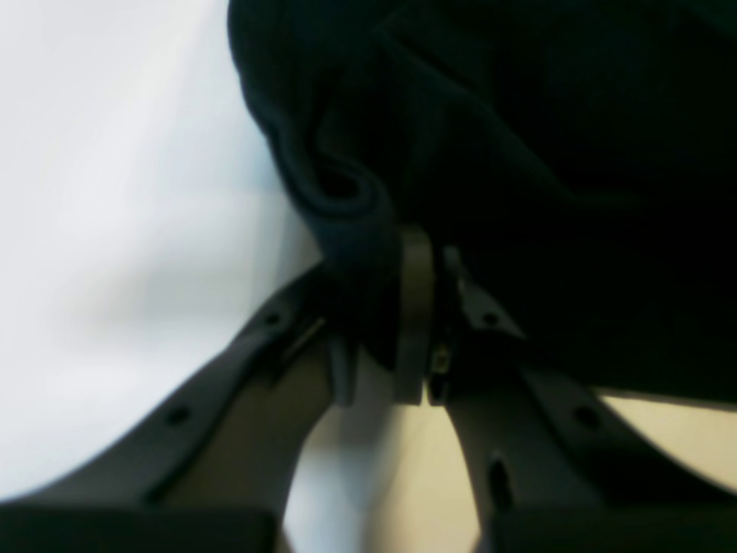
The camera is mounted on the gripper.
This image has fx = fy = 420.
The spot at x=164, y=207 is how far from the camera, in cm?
Looks like 13.3 cm.
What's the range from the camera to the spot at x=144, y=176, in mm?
Its depth is about 135 mm.
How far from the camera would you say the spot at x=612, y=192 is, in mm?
126 mm from the camera.
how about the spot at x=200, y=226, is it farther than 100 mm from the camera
yes
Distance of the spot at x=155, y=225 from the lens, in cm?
13.2 cm from the camera.
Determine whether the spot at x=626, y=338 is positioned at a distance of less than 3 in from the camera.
no
